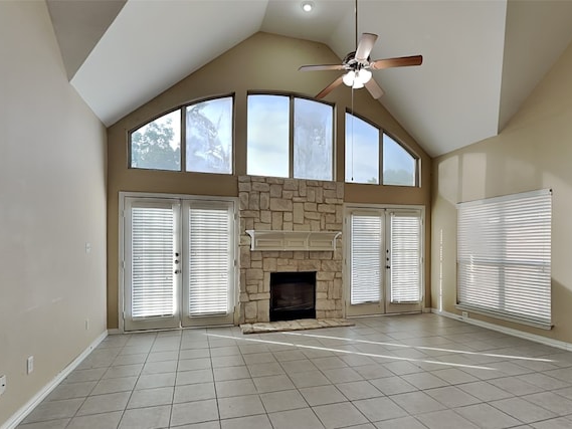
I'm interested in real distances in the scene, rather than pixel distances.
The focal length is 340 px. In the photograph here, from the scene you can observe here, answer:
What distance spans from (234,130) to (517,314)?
5.27 metres

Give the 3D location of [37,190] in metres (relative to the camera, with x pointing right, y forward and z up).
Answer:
(-2.16, 3.03, 0.21)

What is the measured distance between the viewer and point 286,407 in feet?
9.62

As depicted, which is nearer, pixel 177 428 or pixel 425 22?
pixel 177 428

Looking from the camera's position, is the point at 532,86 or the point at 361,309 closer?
the point at 532,86

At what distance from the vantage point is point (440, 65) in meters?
5.12

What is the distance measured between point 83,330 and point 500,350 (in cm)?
521

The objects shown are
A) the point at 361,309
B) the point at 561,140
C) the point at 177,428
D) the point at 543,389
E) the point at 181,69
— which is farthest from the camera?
the point at 361,309

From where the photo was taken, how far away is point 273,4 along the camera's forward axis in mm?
5248

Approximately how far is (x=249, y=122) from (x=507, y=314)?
5.15 m

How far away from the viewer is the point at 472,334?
16.8 feet

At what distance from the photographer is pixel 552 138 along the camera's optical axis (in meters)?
4.54

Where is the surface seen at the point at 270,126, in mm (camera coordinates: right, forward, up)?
(-263, 6105, 1576)

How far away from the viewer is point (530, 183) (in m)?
4.82

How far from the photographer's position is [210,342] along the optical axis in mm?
4783

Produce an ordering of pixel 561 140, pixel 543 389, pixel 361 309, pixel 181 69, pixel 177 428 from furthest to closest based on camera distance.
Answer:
pixel 361 309, pixel 181 69, pixel 561 140, pixel 543 389, pixel 177 428

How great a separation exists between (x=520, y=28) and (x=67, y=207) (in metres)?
5.70

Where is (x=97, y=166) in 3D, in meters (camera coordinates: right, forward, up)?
(-2.56, 4.71, 0.66)

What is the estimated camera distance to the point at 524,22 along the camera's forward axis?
13.6ft

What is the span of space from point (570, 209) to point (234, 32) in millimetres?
5316

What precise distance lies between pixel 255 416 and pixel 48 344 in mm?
2055

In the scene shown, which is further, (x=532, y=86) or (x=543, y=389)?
(x=532, y=86)

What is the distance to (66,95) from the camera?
3681mm
